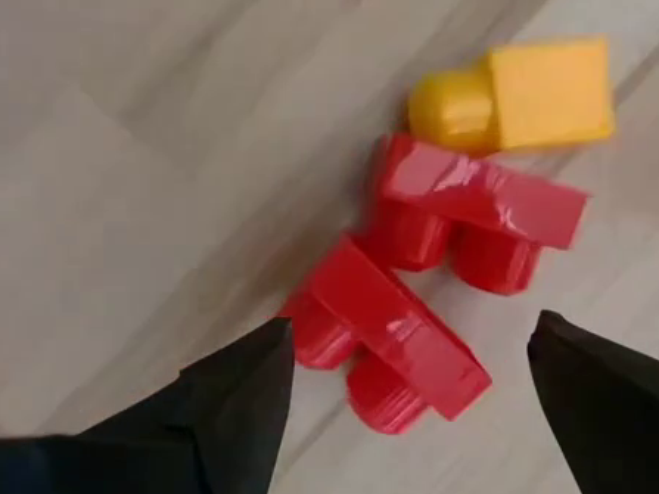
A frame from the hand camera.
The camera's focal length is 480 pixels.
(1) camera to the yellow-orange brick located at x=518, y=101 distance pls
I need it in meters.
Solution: Approximately 0.140 m.
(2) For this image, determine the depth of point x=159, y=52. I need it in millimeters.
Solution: The camera is 157 mm from point x=159, y=52.
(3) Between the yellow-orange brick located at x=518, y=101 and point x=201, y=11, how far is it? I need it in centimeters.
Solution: About 10.4 cm, straight-line.
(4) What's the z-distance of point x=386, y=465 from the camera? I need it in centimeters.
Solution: It's roughly 17.4 cm from the lens.
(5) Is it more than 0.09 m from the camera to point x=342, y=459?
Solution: Yes
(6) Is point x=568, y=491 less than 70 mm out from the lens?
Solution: No
